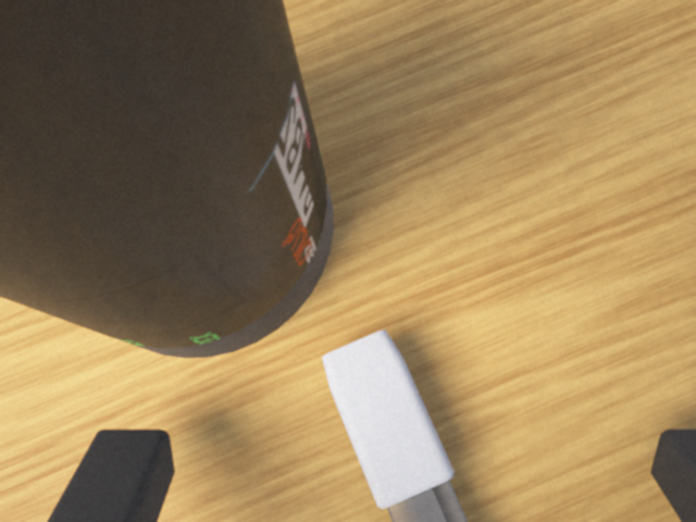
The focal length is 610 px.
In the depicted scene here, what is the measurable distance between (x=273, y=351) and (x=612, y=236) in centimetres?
7.3

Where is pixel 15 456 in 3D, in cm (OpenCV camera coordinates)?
(-6.6, 3.9, 12.1)

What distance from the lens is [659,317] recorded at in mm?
120

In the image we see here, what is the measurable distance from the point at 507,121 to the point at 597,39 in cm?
2.9

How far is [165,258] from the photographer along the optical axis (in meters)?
0.069

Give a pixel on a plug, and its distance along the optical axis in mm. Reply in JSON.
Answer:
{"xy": [392, 432], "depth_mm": 104}

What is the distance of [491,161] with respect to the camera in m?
0.132

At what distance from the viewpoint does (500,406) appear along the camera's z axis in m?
0.117

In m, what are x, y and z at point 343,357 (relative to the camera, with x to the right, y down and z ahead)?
(-0.001, 0.017, 0.108)

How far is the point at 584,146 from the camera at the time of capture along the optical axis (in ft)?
0.431

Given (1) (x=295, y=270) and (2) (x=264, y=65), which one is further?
(1) (x=295, y=270)

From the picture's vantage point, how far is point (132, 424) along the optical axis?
121 millimetres

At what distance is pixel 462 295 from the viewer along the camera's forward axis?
0.406 feet

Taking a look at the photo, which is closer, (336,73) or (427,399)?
(427,399)

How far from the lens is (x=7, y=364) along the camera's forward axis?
0.126 m

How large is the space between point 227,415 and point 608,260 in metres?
0.083

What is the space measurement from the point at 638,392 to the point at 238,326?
0.251ft

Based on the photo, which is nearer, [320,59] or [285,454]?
[285,454]
